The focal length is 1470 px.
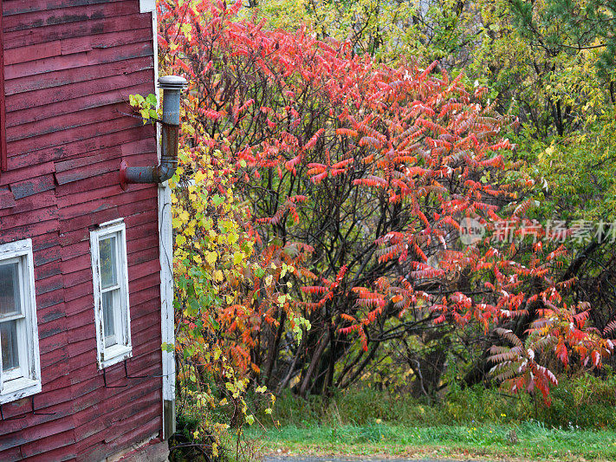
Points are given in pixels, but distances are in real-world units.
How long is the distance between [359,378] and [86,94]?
2237 centimetres

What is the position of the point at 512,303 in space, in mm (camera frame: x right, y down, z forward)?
(3852, 1371, 27727)

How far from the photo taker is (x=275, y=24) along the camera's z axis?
1420 inches

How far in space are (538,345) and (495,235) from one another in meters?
3.47

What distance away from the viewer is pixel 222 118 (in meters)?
30.1

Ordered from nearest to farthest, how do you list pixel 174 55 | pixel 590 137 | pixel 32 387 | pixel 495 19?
pixel 32 387 → pixel 174 55 → pixel 590 137 → pixel 495 19

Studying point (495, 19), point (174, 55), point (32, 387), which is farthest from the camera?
point (495, 19)

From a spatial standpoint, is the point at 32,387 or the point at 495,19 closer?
the point at 32,387

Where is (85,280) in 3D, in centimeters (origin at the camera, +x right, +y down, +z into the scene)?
(-233, 52, 1540)

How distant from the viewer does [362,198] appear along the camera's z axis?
32.0 m

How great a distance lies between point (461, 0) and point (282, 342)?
11.5m

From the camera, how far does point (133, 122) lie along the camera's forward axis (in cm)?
1670

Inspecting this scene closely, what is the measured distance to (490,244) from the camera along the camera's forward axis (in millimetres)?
30477

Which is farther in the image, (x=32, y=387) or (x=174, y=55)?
(x=174, y=55)

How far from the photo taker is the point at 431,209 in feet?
98.4

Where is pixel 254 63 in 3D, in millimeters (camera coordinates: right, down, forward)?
(-1076, -3349, 29467)

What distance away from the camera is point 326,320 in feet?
103

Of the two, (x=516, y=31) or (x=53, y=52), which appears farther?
(x=516, y=31)

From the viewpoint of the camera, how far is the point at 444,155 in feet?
94.2

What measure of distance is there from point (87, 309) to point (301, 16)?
22606 millimetres

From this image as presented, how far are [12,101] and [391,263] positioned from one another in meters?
17.9

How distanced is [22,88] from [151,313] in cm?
440

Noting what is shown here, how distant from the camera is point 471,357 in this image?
34.1 metres
